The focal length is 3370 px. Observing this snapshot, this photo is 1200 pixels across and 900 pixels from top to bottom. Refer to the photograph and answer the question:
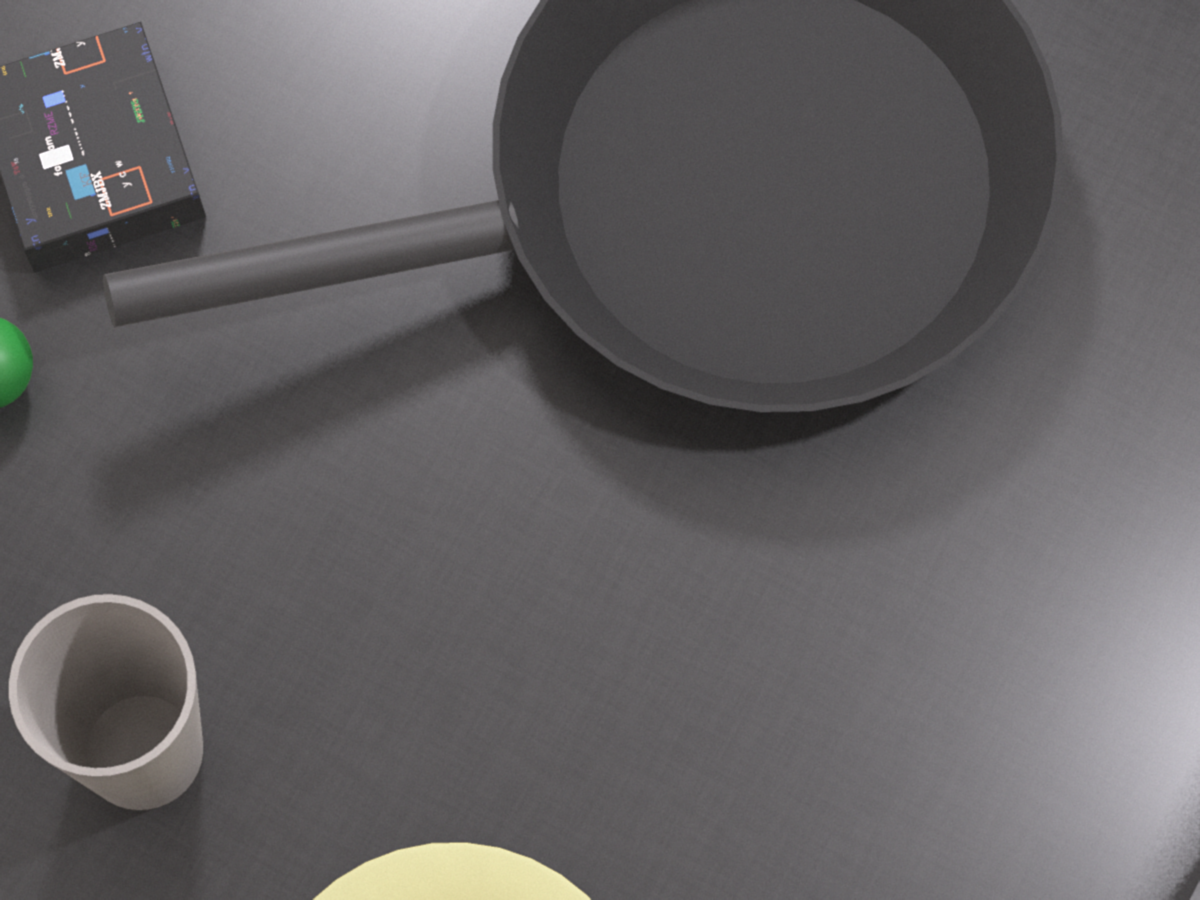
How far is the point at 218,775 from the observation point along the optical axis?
4.522 ft

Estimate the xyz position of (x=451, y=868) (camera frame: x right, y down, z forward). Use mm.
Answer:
(-59, 167, 1349)

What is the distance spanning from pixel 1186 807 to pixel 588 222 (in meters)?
0.353

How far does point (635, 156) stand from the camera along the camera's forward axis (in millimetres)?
1458

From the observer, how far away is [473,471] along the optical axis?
1418mm

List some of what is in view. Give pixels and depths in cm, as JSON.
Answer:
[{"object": "pan", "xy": [731, 193], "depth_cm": 145.2}, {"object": "cup", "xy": [111, 699], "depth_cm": 137.8}]

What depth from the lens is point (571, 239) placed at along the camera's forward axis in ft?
4.746

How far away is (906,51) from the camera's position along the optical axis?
1.472m

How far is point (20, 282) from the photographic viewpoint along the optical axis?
56.99 inches

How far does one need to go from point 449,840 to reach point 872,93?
374 millimetres

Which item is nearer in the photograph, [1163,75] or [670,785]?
[670,785]

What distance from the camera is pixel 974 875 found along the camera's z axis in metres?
1.362

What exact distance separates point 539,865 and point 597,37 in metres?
0.366

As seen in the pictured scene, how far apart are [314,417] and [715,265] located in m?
0.183

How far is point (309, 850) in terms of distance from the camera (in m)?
1.368

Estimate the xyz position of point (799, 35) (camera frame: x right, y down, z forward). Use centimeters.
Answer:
(8.7, -18.1, 147.5)
